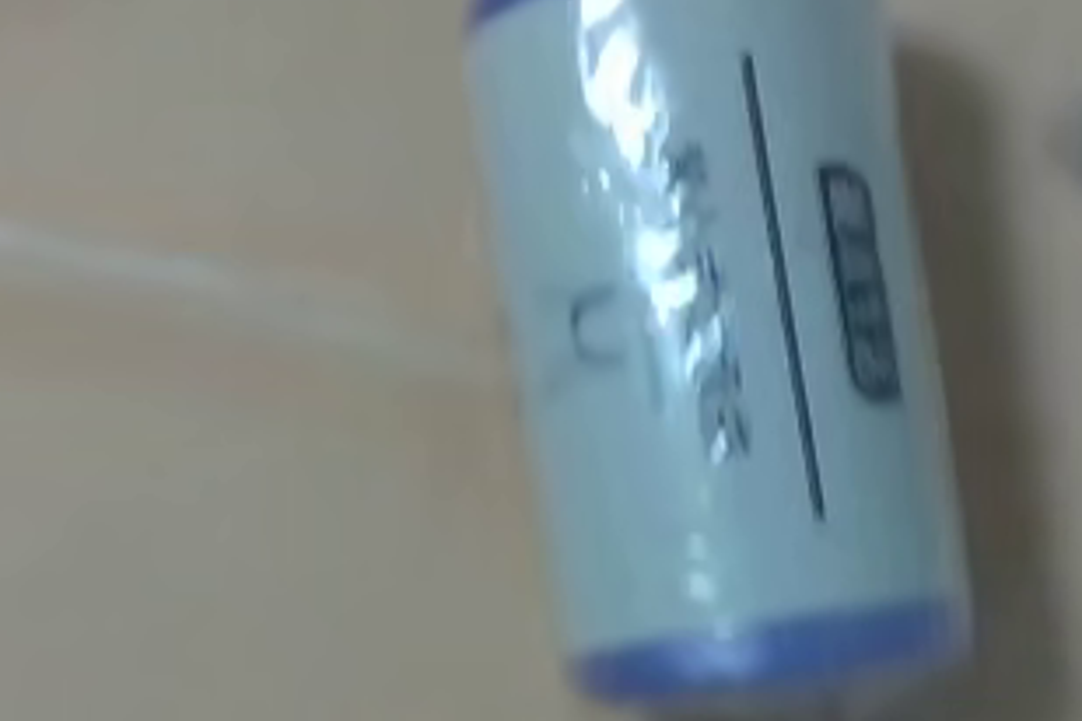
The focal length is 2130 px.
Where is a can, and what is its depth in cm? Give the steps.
Position in the image: (681, 75)
Edges: (513, 330), (918, 268)
Span in the image = √((918 - 513)² + (330 - 268)²) = 410 px
Physical span ≈ 6.3 cm
Distance from the camera = focal length × physical span / span in the image = 2130 × 6.3 / 410 = 32.7 cm
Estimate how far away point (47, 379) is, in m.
0.383
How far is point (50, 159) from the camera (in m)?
0.384
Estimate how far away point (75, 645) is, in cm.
38.1
